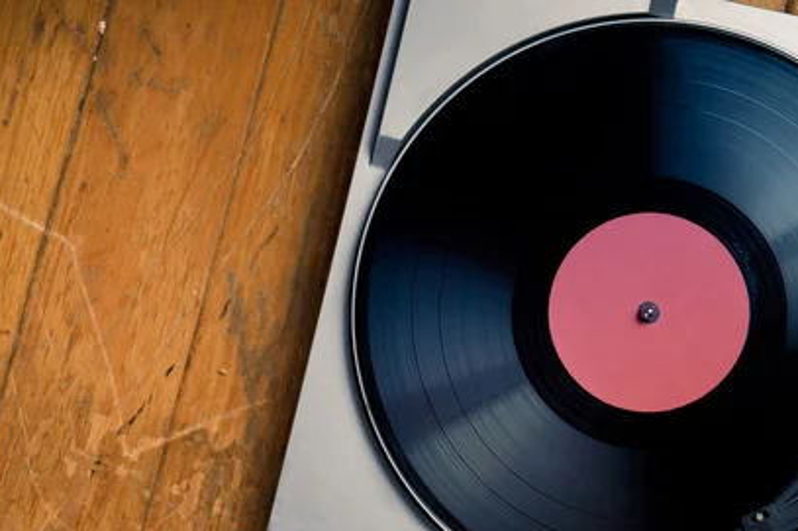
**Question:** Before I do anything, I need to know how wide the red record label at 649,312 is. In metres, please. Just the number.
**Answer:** 0.101

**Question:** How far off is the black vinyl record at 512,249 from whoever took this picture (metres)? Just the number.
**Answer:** 0.799

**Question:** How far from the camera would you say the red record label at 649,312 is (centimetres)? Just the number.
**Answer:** 80.0

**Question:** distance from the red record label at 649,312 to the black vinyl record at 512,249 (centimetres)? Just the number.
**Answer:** 7.7

